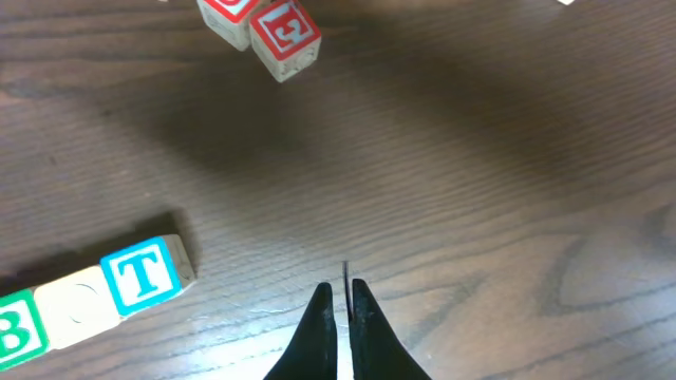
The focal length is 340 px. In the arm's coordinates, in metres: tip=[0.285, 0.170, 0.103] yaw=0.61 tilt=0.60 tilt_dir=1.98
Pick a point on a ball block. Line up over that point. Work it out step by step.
Ball block: at (24, 341)
Going straight down, the gripper lands at: (310, 275)
Gap right in the picture ≈ -0.128 m
Gap up in the picture ≈ -0.025 m
Picture right, in the arm's axes = (cos(yaw), sin(yaw)) = (cos(0.61), sin(0.61)) = (0.820, 0.573)
Picture up, in the arm's axes = (-sin(yaw), cos(yaw)) = (-0.573, 0.820)
Move = gap right * picture right + gap up * picture up = -0.128 * (0.820, 0.573) + (-0.025) * (-0.573, 0.820) = (-0.091, -0.094) m
Goal = tip + move = (0.285, 0.170) + (-0.091, -0.094) = (0.194, 0.076) m
Length of the move = sqrt((-0.091)^2 + (-0.094)^2) = 0.131 m
Lined up before moving (within 0.02 m)? 0.131 >= 0.02, so no
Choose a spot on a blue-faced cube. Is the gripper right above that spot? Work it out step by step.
Blue-faced cube: at (149, 273)
Going straight down, the gripper lands at: (310, 275)
Gap right in the picture ≈ -0.079 m
Gap up in the picture ≈ 0.004 m
Picture right, in the arm's axes = (cos(yaw), sin(yaw)) = (cos(0.61), sin(0.61)) = (0.820, 0.573)
Picture up, in the arm's axes = (-sin(yaw), cos(yaw)) = (-0.573, 0.820)
Move = gap right * picture right + gap up * picture up = -0.079 * (0.820, 0.573) + 0.004 * (-0.573, 0.820) = (-0.067, -0.042) m
Goal = tip + move = (0.285, 0.170) + (-0.067, -0.042) = (0.218, 0.128) m
Length of the move = sqrt((-0.067)^2 + (-0.042)^2) = 0.079 m
Lined up (within 0.02 m)? 0.079 >= 0.02, so no
